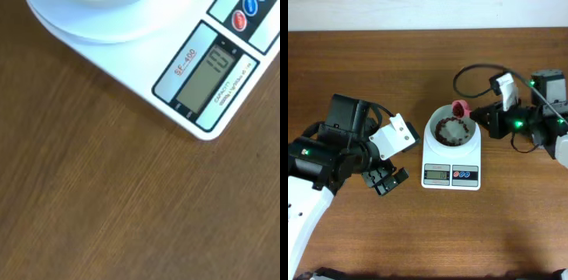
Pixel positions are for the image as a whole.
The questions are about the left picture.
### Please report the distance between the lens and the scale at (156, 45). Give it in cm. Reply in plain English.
The camera is separated from the scale at (156, 45) by 28.4cm.

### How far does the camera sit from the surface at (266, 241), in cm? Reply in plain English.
Looking through the camera, the surface at (266, 241) is about 29.7cm away.

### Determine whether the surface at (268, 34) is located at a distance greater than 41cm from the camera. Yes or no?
no

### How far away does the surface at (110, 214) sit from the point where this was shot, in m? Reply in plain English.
The camera is separated from the surface at (110, 214) by 0.308m.

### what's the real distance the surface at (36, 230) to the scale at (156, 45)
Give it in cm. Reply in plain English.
distance from the surface at (36, 230) to the scale at (156, 45) is roughly 17.6cm

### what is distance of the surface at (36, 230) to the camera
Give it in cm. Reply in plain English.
From the viewpoint of this photo, the surface at (36, 230) is 31.3cm away.

